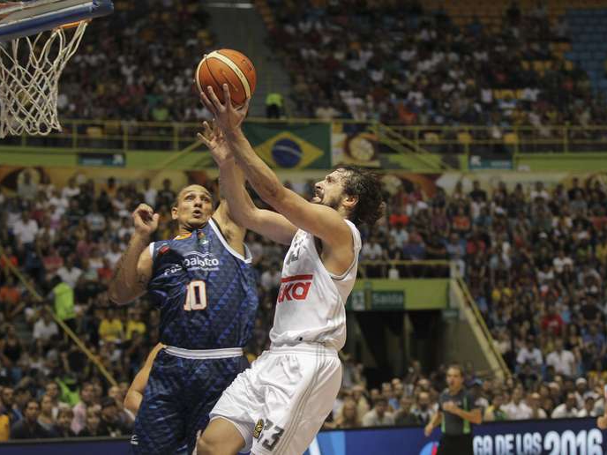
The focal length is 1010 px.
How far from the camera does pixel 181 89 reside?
2292cm

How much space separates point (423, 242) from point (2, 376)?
8.92 meters

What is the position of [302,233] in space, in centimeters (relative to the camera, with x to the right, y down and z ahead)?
(-1, 3, 552)

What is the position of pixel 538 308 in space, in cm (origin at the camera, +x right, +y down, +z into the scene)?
(420, 144, 1805)

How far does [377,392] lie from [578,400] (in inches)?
119

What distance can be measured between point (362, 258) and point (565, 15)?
41.5 ft

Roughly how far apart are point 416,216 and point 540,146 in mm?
5144

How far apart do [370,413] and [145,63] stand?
12.9 m

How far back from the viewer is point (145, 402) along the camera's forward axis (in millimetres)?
5964

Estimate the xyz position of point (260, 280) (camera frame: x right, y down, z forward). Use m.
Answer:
(-0.74, 0.92, 17.36)

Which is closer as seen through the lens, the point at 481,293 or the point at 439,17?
the point at 481,293

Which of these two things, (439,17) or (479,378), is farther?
(439,17)

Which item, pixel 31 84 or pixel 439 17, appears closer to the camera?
pixel 31 84

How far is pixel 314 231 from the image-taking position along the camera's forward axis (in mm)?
5031

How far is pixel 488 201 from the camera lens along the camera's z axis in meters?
21.1

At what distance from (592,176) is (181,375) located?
18217mm

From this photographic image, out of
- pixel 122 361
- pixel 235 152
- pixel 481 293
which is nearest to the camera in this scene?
pixel 235 152

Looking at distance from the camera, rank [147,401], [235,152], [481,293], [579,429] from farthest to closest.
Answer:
[481,293], [579,429], [147,401], [235,152]

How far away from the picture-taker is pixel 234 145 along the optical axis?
4.83 metres

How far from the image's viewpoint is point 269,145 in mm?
21003

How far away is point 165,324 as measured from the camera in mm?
6116

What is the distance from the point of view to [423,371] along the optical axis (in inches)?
811

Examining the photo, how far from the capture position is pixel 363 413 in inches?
517
